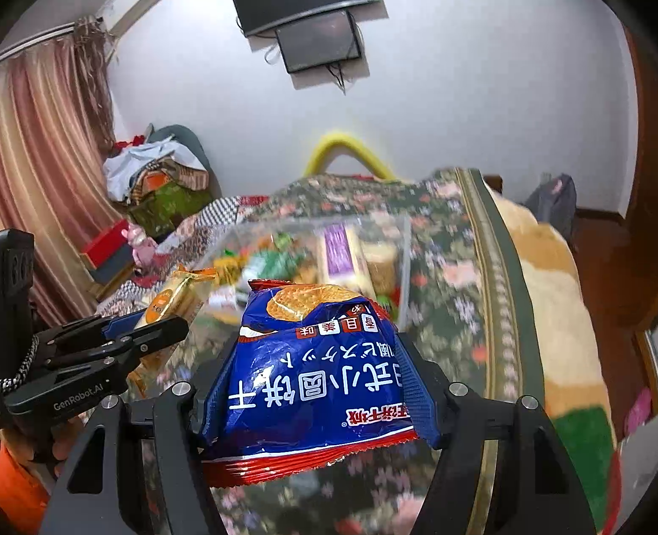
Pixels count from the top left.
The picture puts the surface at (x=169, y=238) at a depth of 1.07 m.
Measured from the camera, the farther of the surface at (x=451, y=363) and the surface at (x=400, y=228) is the surface at (x=400, y=228).
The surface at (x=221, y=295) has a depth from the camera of 0.27 m.
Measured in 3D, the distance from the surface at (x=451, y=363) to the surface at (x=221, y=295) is 0.24 m.
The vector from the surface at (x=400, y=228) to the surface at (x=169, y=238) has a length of 1.15 m.
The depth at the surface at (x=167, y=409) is 0.06 m.
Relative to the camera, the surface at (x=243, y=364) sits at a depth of 0.09 m.
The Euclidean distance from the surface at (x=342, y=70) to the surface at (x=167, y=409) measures 1.46 m.
